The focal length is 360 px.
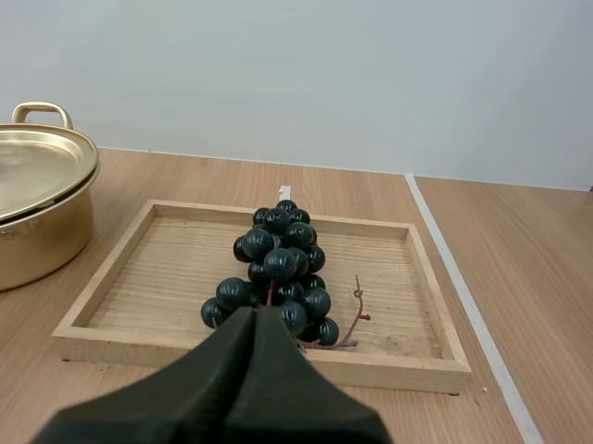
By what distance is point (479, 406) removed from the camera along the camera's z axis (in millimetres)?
229

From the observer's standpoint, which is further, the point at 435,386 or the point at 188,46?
the point at 188,46

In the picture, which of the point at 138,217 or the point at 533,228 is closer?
the point at 138,217

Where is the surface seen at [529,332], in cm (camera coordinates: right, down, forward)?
(18.4, 8.6, 28.4)

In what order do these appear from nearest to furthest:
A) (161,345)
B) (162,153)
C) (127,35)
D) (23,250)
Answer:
(161,345), (23,250), (127,35), (162,153)

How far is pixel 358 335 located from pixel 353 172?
274 millimetres

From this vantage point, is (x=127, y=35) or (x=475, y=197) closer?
(x=127, y=35)

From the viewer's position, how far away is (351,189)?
44.7 centimetres

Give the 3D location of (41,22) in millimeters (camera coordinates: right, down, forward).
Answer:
(-284, -225, 393)

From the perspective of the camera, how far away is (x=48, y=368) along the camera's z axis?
226 millimetres

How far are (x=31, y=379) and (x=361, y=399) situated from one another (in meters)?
0.206

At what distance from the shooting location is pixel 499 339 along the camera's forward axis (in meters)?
0.275

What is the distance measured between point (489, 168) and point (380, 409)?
15.08 inches

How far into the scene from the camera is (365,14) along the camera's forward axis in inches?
14.95

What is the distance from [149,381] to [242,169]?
41.5cm

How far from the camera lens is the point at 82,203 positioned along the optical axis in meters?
0.287

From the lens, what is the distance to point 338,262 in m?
0.322

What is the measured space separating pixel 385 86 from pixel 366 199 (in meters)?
0.136

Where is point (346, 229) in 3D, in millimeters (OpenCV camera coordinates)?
(46, 4, 350)

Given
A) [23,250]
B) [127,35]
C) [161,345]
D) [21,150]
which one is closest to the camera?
[161,345]

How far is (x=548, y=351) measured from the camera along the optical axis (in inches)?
10.64

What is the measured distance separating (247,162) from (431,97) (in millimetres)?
244

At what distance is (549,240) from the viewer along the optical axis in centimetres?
39.1
